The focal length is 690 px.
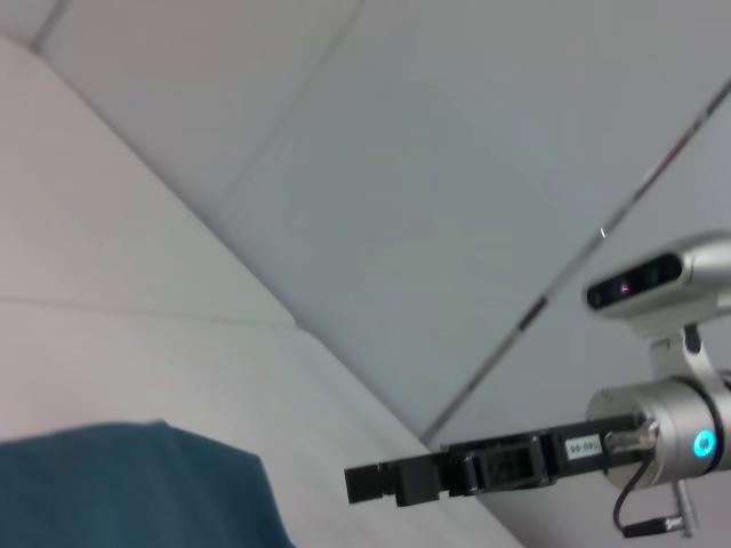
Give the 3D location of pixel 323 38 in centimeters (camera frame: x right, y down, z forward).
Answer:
(-4.1, -29.1, 84.5)

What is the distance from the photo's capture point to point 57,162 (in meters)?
0.70

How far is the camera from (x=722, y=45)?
681mm

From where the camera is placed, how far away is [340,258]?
32.43 inches

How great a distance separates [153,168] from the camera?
932 mm

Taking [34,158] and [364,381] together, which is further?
[364,381]

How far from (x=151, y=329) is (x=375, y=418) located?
277 millimetres

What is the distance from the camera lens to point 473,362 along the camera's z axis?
29.82 inches

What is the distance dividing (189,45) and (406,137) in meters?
0.33

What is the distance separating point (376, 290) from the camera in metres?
0.80

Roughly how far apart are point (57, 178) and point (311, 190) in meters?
0.29

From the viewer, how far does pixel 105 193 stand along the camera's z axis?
2.378 ft

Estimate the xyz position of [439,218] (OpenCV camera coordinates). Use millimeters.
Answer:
(91, -68, 779)

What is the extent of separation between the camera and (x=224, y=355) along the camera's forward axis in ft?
1.95

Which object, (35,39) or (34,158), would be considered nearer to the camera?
(34,158)

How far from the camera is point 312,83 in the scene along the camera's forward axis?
2.785 ft

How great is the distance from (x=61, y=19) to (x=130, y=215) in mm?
444

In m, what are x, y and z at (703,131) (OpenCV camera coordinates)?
(0.336, -0.144, 0.685)

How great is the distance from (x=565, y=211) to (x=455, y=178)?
0.411ft

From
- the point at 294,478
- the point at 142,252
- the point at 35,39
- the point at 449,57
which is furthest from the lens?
the point at 35,39

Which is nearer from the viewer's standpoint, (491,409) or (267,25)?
(491,409)

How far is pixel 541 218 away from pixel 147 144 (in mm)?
529

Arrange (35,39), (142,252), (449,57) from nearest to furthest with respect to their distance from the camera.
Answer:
(142,252), (449,57), (35,39)
